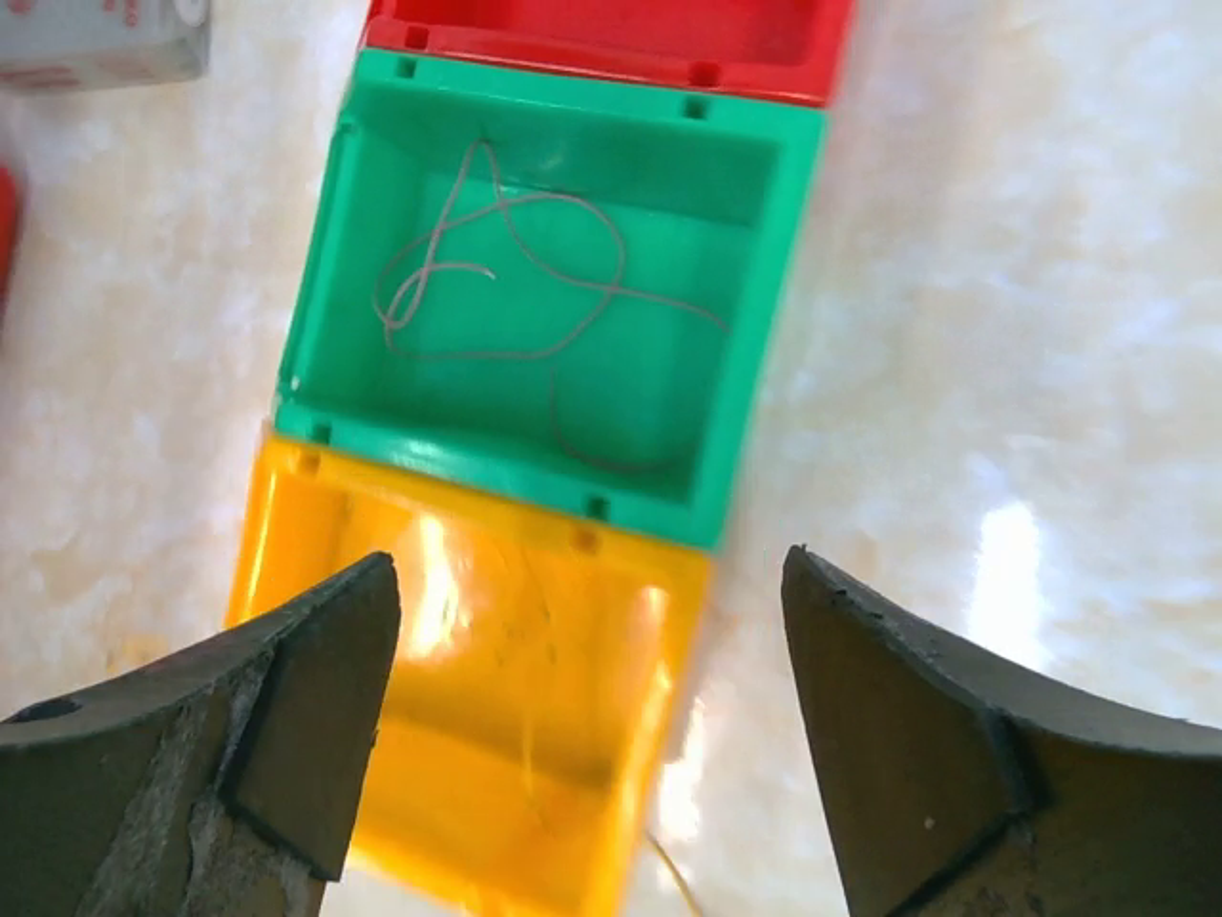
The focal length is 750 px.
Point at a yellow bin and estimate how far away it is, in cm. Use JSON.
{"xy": [548, 625], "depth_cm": 28.8}
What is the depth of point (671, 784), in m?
0.280
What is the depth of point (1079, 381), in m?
0.251
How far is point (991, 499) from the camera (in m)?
0.257
